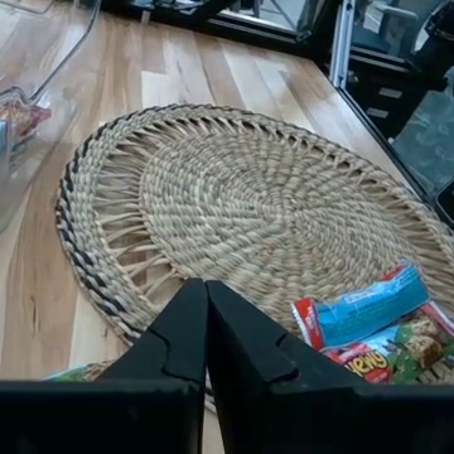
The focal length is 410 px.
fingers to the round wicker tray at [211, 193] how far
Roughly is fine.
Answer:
roughly 10in
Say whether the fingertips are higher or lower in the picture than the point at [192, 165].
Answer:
lower
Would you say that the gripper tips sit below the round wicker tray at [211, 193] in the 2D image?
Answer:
yes
